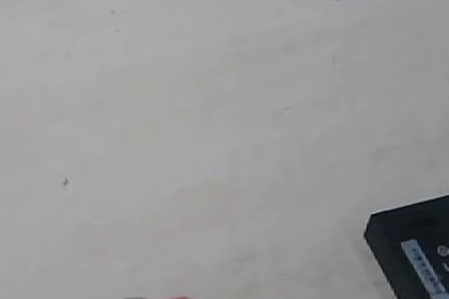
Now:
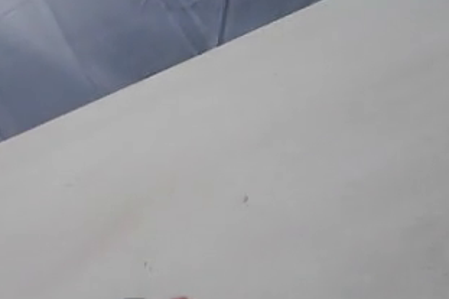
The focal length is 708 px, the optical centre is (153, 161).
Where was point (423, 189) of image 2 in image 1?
[249, 213]
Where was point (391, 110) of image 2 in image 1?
[230, 101]
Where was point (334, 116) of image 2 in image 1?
[171, 93]
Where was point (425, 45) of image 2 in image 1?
[273, 25]
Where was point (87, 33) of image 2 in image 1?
out of view
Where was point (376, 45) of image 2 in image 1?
[224, 9]
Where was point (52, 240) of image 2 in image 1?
out of view
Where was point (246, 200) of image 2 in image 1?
[65, 182]
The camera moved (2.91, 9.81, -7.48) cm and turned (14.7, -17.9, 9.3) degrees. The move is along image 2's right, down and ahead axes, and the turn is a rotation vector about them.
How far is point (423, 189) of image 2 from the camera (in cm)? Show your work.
Same point in image 1: (249, 213)
Lens distortion: small
With the camera's turn undone = (249, 213) rotated by (-14.7, 17.9, -9.3) degrees = (530, 381)
Shift in y = 381 - 189 = 192 px
Pixels from centre = 381 - 161 = 220 px
Depth = (focal length * move down - pixels from centre * move ahead) / shift = (708 * 9.81 - 220 * (-7.48)) / 192 = (6945.48 - (-1645.6)) / 192 = 8591.08 / 192 = 44.7 cm
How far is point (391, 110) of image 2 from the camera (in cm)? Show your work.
Same point in image 1: (230, 101)
Lens distortion: small
With the camera's turn undone = (230, 101) rotated by (-14.7, 17.9, -9.3) degrees = (475, 255)
Shift in y = 255 - 110 = 145 px
Pixels from centre = 255 - 161 = 94 px
Depth = (focal length * move down - pixels from centre * move ahead) / shift = (708 * 9.81 - 94 * (-7.48)) / 145 = (6945.48 - (-703.12)) / 145 = 7648.6 / 145 = 52.7 cm
